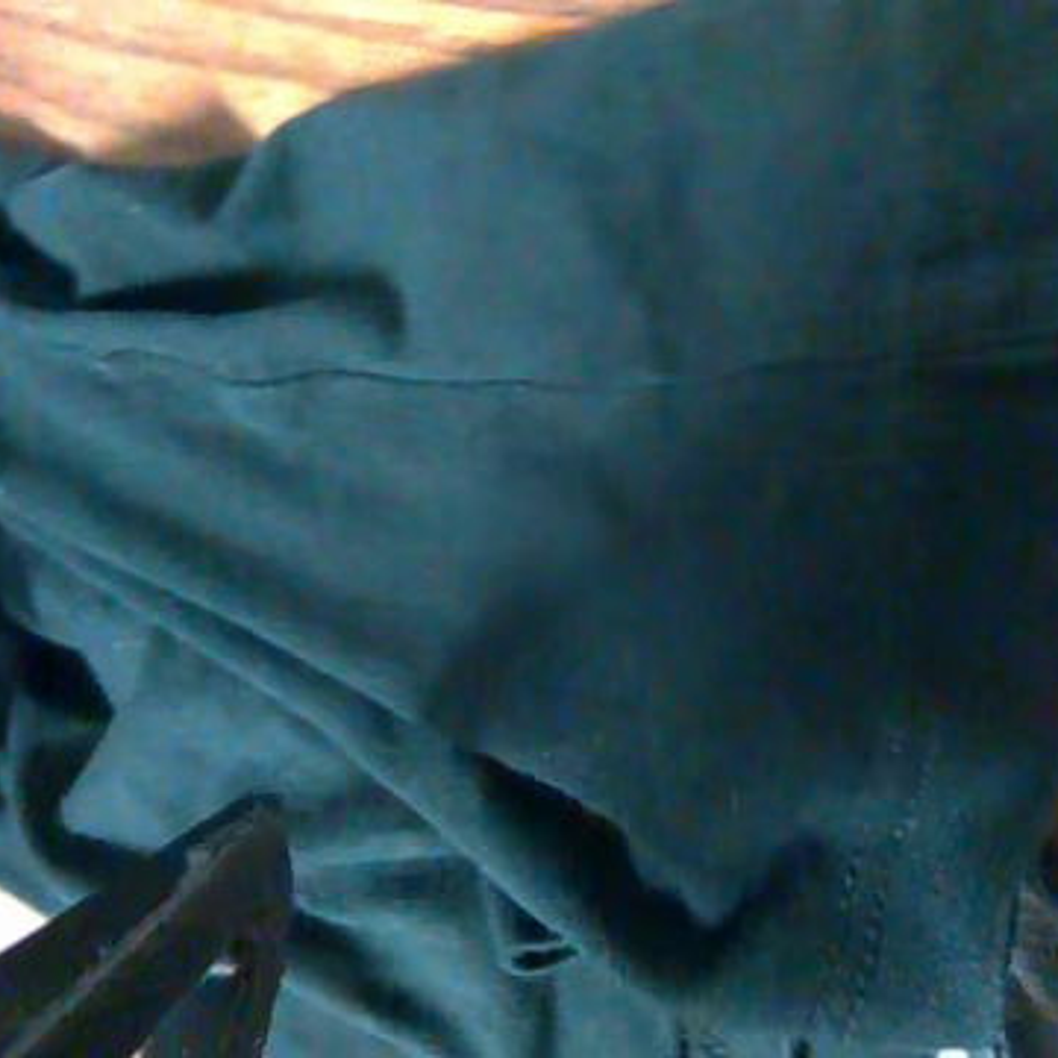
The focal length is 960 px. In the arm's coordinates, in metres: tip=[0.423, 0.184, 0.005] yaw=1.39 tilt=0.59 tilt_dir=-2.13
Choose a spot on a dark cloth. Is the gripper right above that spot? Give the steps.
Dark cloth: at (456, 471)
Going straight down, the gripper lands at: (660, 836)
Error right in the picture ≈ -0.032 m
Error up in the picture ≈ 0.036 m
Picture right, in the arm's axes = (cos(yaw), sin(yaw)) = (cos(1.39), sin(1.39)) = (0.180, 0.984)
Picture up, in the arm's axes = (-sin(yaw), cos(yaw)) = (-0.984, 0.180)
Move = error right * picture right + error up * picture up = -0.032 * (0.180, 0.984) + 0.036 * (-0.984, 0.180) = (-0.041, -0.025) m
Target = tip + move = (0.423, 0.184) + (-0.041, -0.025) = (0.382, 0.159) m
Distance to move = sqrt((-0.041)^2 + (-0.025)^2) = 0.048 m
Lined up (within 0.02 m)? 0.048 >= 0.02, so no
